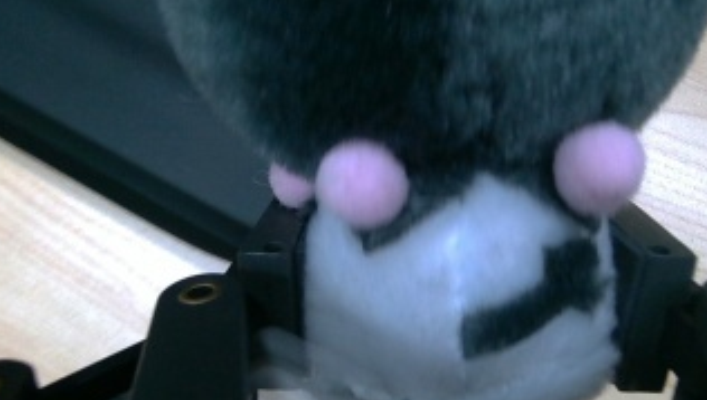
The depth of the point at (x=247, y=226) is 192 millimetres.
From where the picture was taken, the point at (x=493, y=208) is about 65 millimetres away.
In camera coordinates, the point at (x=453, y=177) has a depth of 66 millimetres.
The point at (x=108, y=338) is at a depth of 201 millimetres.
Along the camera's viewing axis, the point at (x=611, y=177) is 62 millimetres out.
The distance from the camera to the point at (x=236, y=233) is 191 millimetres.
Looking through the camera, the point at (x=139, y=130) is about 204 millimetres away.
